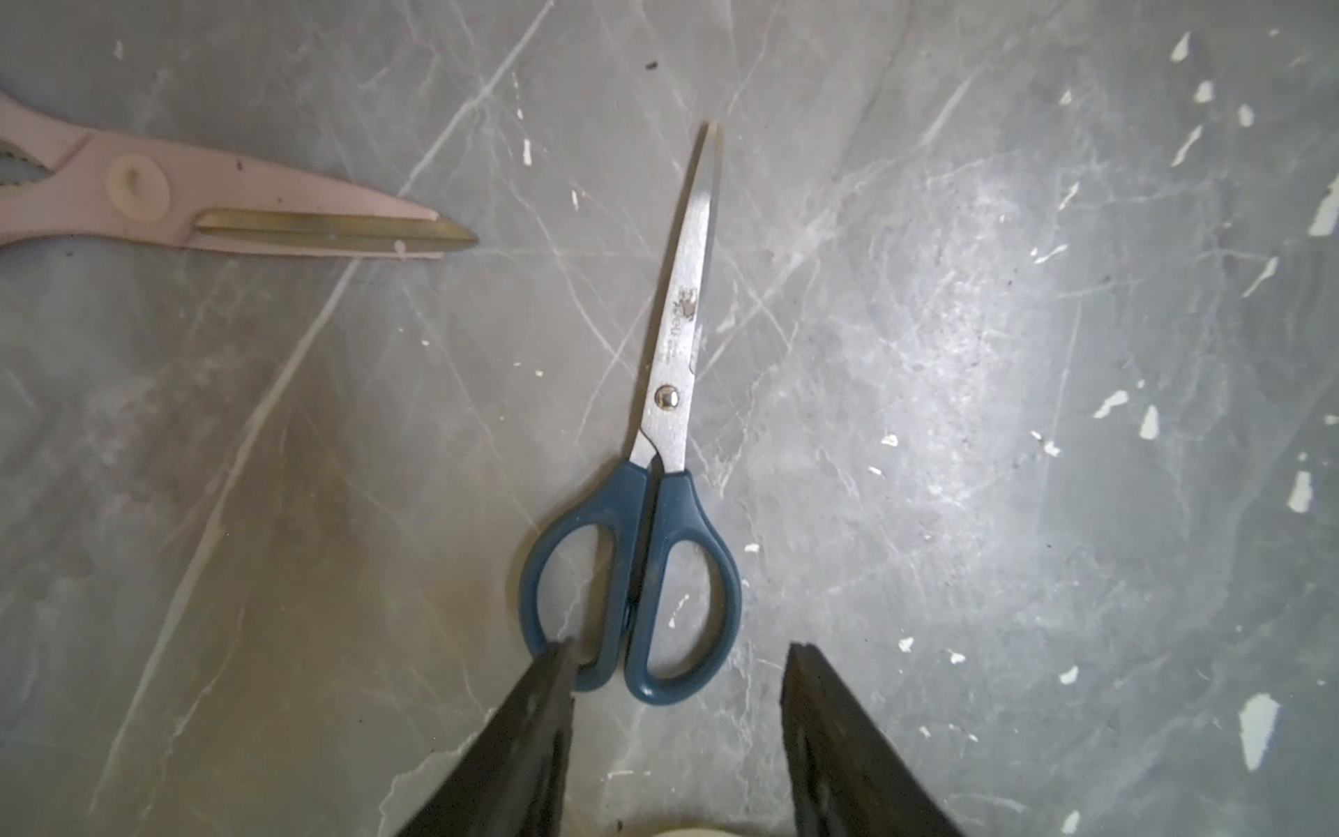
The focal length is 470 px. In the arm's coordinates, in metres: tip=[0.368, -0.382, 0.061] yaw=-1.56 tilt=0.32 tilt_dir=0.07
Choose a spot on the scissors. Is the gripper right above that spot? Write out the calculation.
Scissors: pixel (667, 521)
Where the gripper would land: (677, 552)
Offset right in the picture ≈ -0.004 m
Offset up in the picture ≈ 0.010 m
Picture right, in the arm's axes = (cos(yaw), sin(yaw)) = (cos(-1.56), sin(-1.56)) = (0.011, -1.000)
Picture up, in the arm's axes = (-sin(yaw), cos(yaw)) = (1.000, 0.011)
Move = offset right × picture right + offset up × picture up = -0.004 × (0.011, -1.000) + 0.010 × (1.000, 0.011) = (0.010, 0.004) m
New position = tip + move = (0.368, -0.382) + (0.010, 0.004) = (0.378, -0.378) m
Distance to move = √(0.010² + 0.004²) = 0.011 m
Lined up (within 0.02 m)? 0.011 < 0.02, so yes
